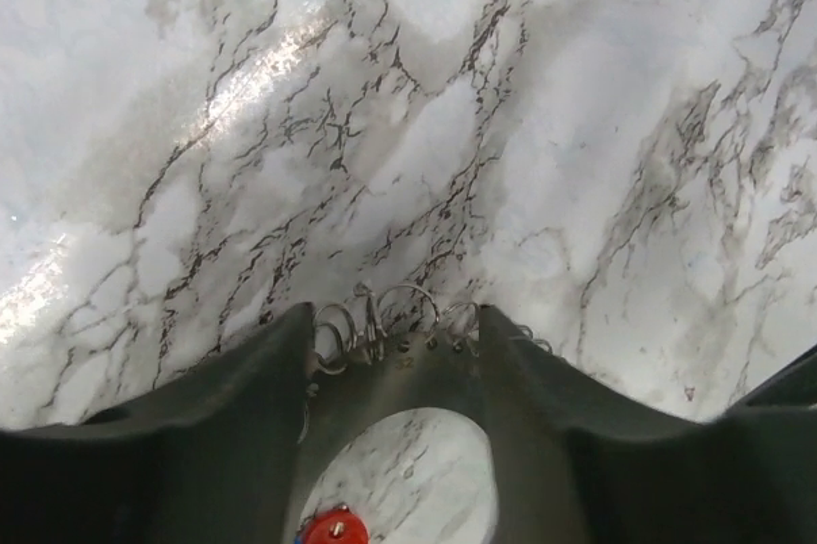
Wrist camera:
jaw tip to the red key distance (centimeters): 8.7
